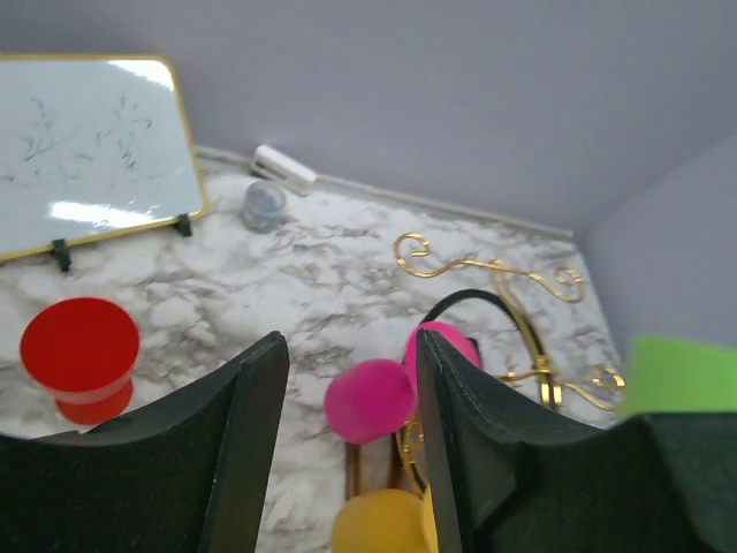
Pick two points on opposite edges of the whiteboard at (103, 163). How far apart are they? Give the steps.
True size ≈ 21.6 cm
Endpoints: (103, 58), (103, 237)
Size in pixels = 237 - 58 = 179 px
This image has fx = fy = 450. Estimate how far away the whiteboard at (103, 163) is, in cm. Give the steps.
Distance from the camera = focal length · true size / size in pixels = 450 · 21.6 / 179 = 54.3 cm
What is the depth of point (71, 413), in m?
0.48
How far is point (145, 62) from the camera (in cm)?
56.8
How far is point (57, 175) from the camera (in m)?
0.52
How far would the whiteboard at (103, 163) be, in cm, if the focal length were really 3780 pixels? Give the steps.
Distance from the camera = focal length · true size / size in pixels = 3780 · 21.6 / 179 = 456.1 cm
